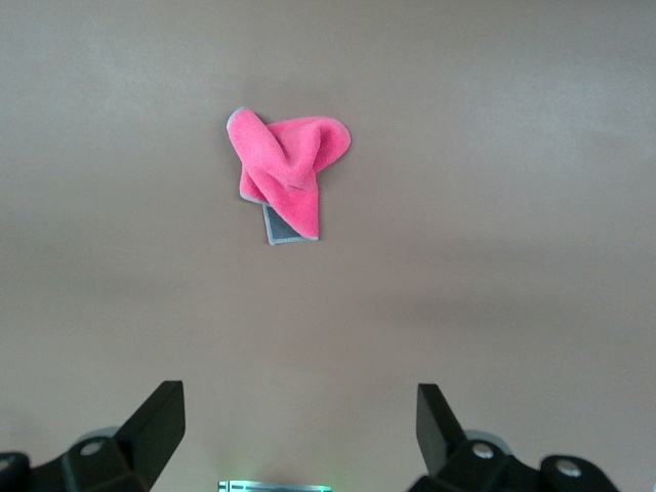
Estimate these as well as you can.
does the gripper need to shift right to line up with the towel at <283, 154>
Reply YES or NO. NO
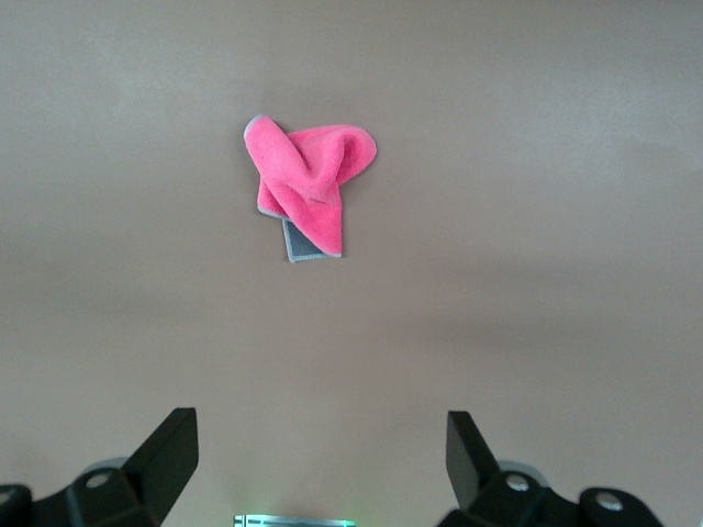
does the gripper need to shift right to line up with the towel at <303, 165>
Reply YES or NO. NO
